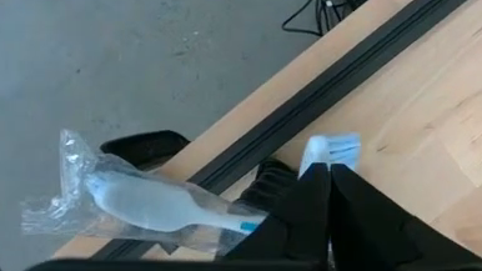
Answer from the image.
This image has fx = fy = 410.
1. What's the left-right and up-down distance between where the gripper is pointing and the dark frame rail at 386,56?
5 cm to the right; 0 cm up
2. How much reach is still needed along the approach axis to get level with the dark frame rail at 386,56?
15 cm
